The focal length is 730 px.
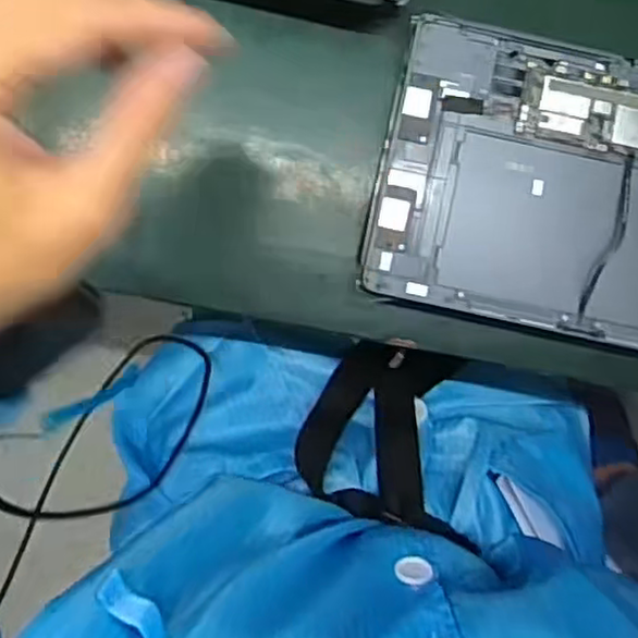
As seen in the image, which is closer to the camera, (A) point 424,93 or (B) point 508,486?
(A) point 424,93

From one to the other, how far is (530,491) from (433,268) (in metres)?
0.212

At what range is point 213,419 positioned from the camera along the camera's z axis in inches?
24.31

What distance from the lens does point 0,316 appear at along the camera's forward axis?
9.33 inches

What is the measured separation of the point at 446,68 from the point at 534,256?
125mm

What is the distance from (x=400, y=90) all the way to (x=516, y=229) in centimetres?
10.9

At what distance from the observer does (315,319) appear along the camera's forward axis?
0.469 m

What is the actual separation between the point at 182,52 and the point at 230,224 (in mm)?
233

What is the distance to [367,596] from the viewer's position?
1.219 ft

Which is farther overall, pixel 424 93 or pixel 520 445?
pixel 520 445

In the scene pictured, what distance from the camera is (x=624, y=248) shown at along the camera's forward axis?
0.433 metres

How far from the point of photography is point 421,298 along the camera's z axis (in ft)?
1.417

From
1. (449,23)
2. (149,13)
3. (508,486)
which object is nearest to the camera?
(149,13)

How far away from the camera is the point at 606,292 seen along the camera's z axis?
43.5 centimetres

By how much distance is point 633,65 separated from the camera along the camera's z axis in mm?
428

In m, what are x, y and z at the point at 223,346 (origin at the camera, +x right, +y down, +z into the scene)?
(-0.079, 0.017, 0.630)

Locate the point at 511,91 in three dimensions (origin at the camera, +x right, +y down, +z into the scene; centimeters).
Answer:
(11.9, -14.1, 42.7)

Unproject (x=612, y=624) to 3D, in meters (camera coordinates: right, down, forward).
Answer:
(0.123, 0.123, 0.334)

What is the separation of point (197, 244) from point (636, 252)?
0.270 m

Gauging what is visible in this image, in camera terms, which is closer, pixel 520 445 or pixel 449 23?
pixel 449 23

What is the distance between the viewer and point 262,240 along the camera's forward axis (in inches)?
18.35

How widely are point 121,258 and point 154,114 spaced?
0.235 metres

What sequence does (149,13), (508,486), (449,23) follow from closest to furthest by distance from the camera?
(149,13), (449,23), (508,486)
